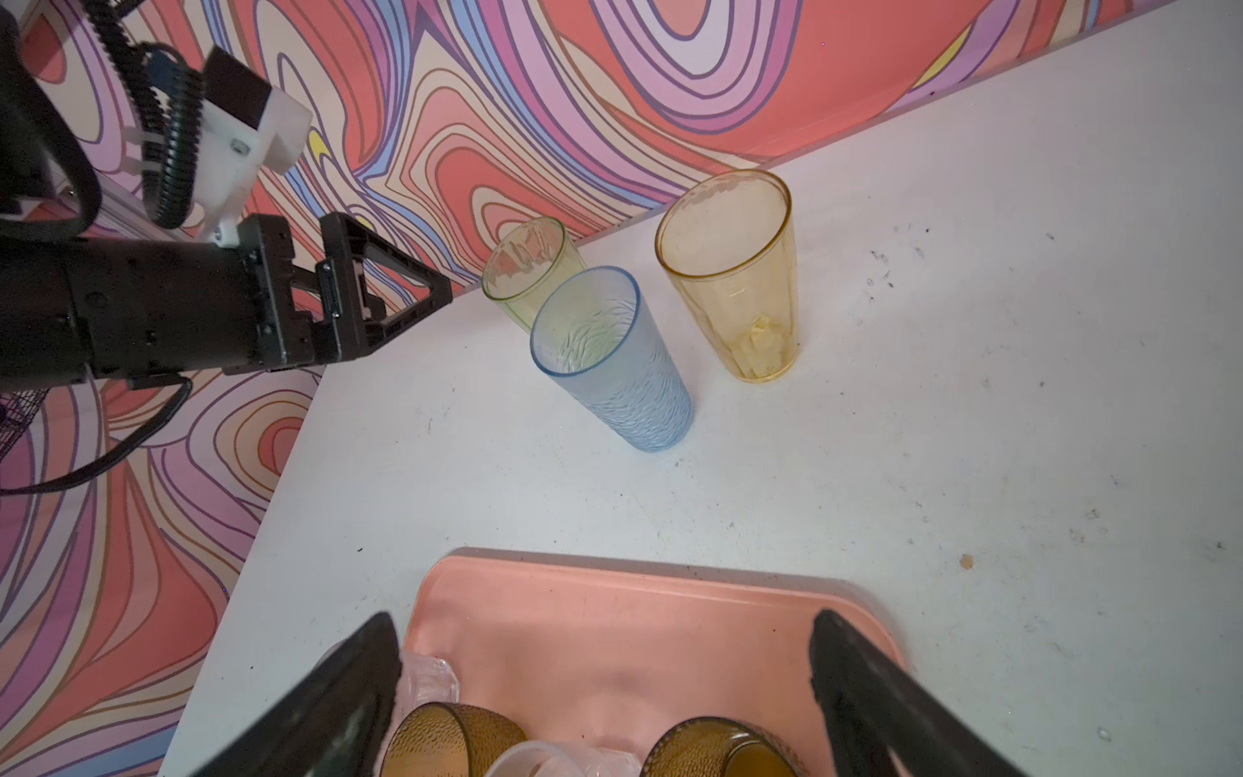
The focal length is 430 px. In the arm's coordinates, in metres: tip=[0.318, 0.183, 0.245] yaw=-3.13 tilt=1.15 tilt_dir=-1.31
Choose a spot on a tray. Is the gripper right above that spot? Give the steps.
Tray: pixel (625, 625)
Spot straight below the gripper: (775, 684)
Gap right in the image ≈ -0.098 m
Gap up in the image ≈ 0.037 m
Image right, in the arm's axes = (cos(yaw), sin(yaw)) = (cos(-3.13), sin(-3.13)) = (-1.000, -0.012)
Image up, in the arm's axes = (-sin(yaw), cos(yaw)) = (0.012, -1.000)
Move = gap right · image right + gap up · image up = -0.098 · (-1.000, -0.012) + 0.037 · (0.012, -1.000) = (0.098, -0.036) m
Goal = tip + move = (0.318, 0.183) + (0.098, -0.036) = (0.416, 0.147) m
Length of the move = √(0.098² + (-0.036)²) = 0.104 m
Lined up (within 0.02 m)? 0.104 ≥ 0.02, so no
